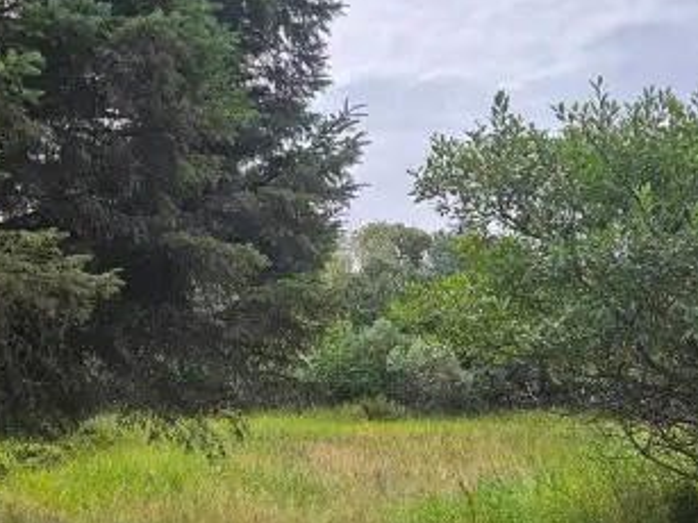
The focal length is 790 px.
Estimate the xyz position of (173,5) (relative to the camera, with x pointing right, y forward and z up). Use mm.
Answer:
(-1140, 5053, 1664)

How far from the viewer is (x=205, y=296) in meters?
6.00

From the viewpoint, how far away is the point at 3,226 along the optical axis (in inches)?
201

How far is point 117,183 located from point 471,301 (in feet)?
9.88

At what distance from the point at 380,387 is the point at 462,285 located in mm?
15175

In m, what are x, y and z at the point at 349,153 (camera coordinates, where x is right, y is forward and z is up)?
(0.00, 7.36, 1.02)

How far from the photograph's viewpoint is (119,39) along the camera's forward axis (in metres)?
4.62

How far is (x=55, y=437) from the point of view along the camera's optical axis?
21.0ft

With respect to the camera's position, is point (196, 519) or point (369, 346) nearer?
point (196, 519)

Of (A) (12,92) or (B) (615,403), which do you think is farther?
(B) (615,403)

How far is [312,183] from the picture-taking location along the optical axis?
7.07 meters

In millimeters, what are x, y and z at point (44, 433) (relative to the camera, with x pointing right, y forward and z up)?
(-2371, 6132, -1328)

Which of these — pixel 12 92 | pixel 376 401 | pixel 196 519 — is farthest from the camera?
pixel 376 401

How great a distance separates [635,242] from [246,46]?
13.1ft

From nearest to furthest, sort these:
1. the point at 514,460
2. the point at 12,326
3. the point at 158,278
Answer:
the point at 12,326 → the point at 158,278 → the point at 514,460

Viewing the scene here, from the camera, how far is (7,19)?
4.66 meters

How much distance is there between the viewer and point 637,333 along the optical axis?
17.4ft

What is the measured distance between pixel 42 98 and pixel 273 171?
251 cm

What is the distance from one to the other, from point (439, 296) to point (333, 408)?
14.9 metres

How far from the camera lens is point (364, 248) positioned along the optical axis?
46406mm

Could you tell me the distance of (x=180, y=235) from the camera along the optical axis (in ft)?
17.3

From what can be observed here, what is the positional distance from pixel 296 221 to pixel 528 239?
198 centimetres

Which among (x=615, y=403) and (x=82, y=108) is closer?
(x=82, y=108)
